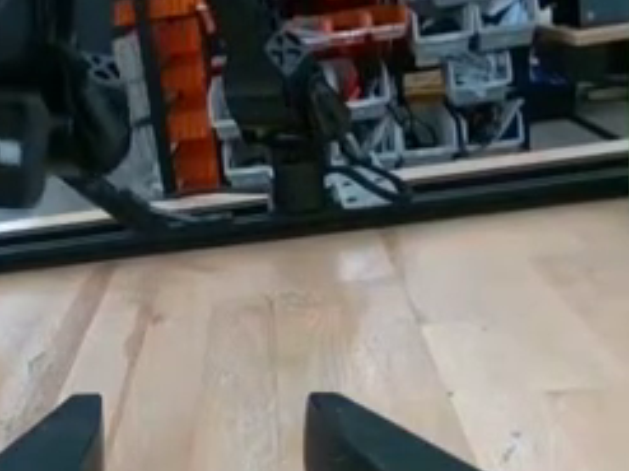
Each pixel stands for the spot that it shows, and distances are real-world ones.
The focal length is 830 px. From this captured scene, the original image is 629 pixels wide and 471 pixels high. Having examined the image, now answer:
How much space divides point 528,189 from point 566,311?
0.705 feet

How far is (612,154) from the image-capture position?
81.0 centimetres

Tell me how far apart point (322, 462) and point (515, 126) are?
7.400ft

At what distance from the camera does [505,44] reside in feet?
7.116

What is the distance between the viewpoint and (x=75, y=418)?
0.090 meters

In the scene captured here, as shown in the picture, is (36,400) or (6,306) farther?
(6,306)

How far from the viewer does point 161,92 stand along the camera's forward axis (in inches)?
103.53

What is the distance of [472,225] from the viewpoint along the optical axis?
73.5 centimetres

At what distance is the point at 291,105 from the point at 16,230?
30.7 centimetres

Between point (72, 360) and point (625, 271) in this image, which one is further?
point (625, 271)

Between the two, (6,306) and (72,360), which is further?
(6,306)

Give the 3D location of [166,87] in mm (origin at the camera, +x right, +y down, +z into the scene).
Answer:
(-476, -472, 2621)

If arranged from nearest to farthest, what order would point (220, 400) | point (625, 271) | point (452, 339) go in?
point (220, 400) → point (452, 339) → point (625, 271)

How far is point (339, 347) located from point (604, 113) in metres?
3.462

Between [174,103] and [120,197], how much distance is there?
1.937 meters

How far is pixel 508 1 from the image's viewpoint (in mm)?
2184

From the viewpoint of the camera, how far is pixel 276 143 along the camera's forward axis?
752mm

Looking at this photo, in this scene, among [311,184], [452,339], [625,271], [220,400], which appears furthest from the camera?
[311,184]

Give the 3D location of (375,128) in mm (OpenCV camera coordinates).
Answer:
(146, -282, 2306)

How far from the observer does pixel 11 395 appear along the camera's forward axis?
20.15 inches

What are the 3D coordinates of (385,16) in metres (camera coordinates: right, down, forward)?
(0.165, -0.559, 2.237)

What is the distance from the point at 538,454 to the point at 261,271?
0.314 m

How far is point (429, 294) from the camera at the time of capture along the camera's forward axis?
2.007 ft
